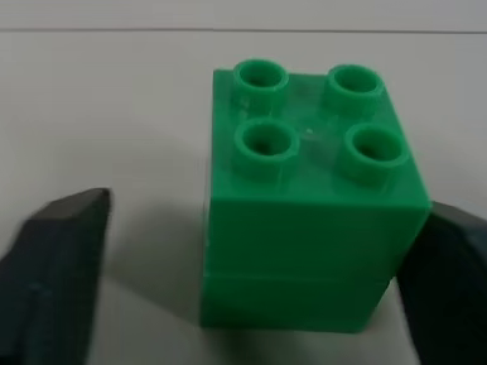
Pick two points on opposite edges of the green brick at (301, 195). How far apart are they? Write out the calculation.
Actual size ≈ 3.3 cm
Opposite edges: (209, 191), (431, 203)
Size in pixels = √((431 - 209)² + (203 - 191)²) = 222 px
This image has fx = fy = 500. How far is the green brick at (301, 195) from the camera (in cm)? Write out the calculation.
Distance from the camera = focal length · actual size / size in pixels = 500 · 3.3 / 222 = 7.4 cm
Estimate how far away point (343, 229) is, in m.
0.08
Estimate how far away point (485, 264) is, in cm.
7.0
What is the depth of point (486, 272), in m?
0.07
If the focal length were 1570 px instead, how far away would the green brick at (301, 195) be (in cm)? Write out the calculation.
Distance from the camera = focal length · actual size / size in pixels = 1570 · 3.3 / 222 = 23.3 cm
